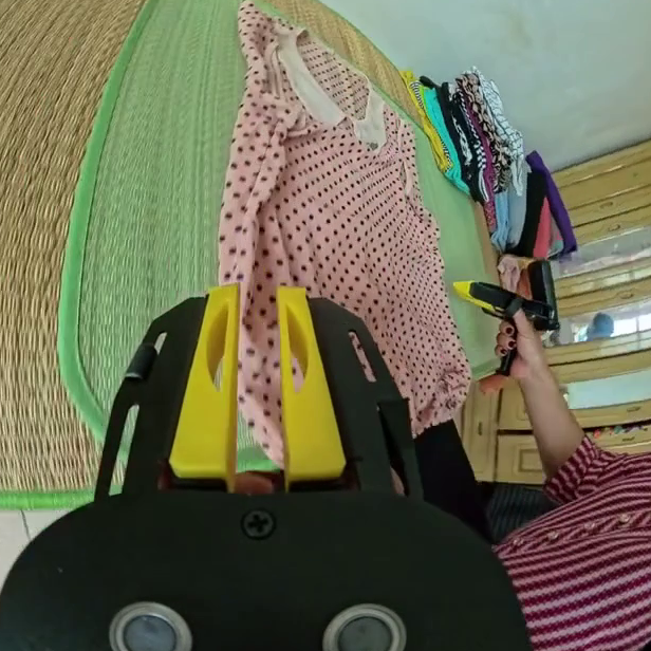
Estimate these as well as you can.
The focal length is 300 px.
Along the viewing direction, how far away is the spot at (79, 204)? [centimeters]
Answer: 16.6 cm, roughly.
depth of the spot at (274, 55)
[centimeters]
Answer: The depth is 34.4 cm.
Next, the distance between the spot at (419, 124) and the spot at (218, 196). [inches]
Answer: Looks like 34.6 in.
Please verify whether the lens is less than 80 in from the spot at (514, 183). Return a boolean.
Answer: True
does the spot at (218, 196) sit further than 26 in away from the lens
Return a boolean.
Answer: False
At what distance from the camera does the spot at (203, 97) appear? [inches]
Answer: It's about 10.2 in away.
